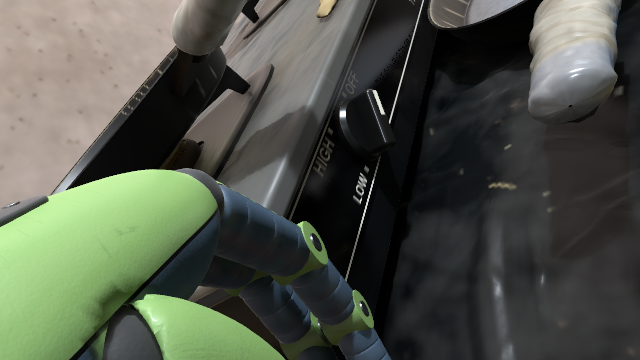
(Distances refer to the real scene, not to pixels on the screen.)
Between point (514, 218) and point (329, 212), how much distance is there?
0.314 ft

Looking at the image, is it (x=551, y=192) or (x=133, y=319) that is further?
(x=551, y=192)

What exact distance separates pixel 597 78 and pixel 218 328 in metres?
0.19

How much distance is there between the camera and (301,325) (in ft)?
0.65

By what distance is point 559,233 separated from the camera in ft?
0.85

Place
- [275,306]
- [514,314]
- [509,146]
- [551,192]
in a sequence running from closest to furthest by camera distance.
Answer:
[275,306], [514,314], [551,192], [509,146]

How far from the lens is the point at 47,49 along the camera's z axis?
2.440 ft

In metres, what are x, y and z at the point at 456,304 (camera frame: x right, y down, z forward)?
(0.068, 0.062, 0.283)

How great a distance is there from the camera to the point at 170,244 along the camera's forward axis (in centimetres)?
9.7

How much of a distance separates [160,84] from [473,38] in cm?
22.7

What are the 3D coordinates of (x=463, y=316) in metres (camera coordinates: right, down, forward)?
(0.069, 0.066, 0.274)

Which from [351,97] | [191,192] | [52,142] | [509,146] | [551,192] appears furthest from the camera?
[52,142]

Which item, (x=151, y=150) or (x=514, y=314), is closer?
(x=514, y=314)

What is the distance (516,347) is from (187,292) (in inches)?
7.03

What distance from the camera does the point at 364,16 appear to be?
0.39m

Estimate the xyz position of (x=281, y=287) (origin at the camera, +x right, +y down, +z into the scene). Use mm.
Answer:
(-13, 37, 195)

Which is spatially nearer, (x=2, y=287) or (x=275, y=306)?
(x=2, y=287)

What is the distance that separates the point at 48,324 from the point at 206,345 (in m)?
0.02

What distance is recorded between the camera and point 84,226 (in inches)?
3.34

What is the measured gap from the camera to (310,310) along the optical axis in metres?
0.19

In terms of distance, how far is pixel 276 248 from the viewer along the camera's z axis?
0.516 feet

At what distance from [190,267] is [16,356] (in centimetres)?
4.2

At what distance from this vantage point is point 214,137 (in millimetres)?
444
